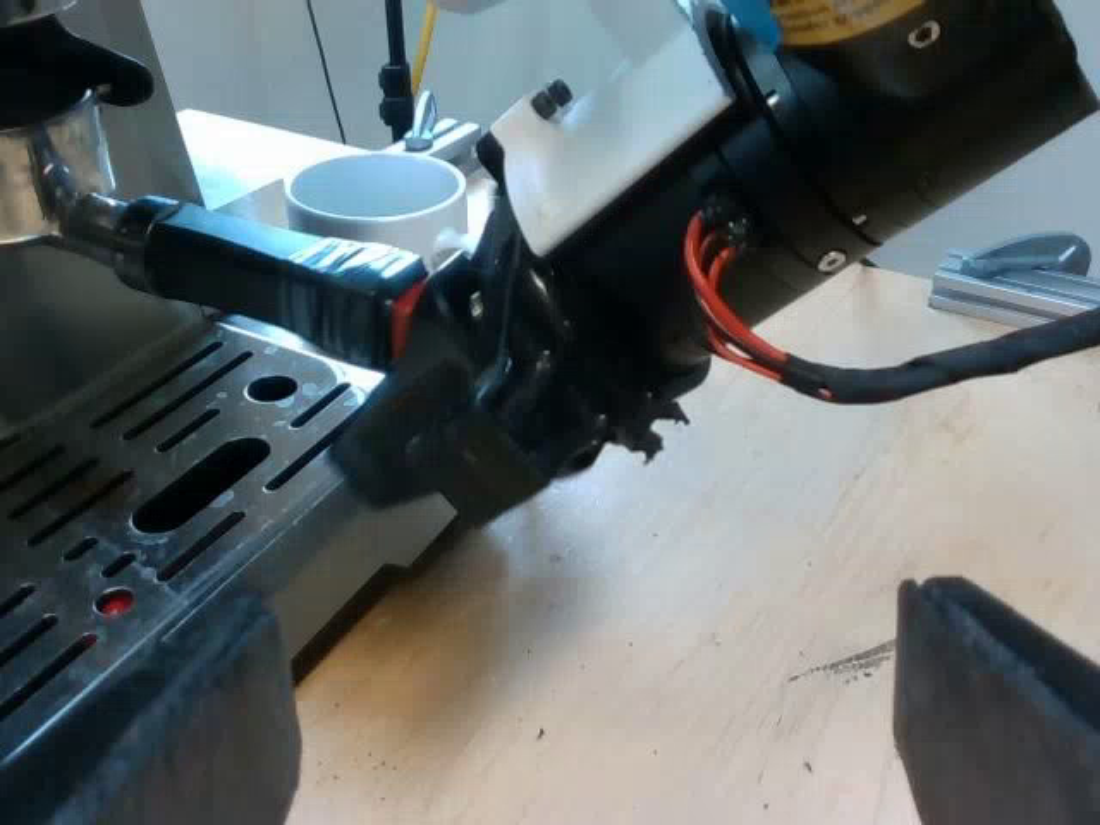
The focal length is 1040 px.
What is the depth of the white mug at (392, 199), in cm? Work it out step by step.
Real size: about 8.5 cm
Opposite edges: (294, 177), (466, 216)
Size in the image = sqrt((466 - 294)^2 + (216 - 177)^2) = 176 px
Distance from the camera = focal length * real size / size in the image = 1040 * 8.5 / 176 = 50.2 cm
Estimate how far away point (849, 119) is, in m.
0.207
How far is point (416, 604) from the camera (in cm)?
38.8
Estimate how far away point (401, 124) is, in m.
1.090
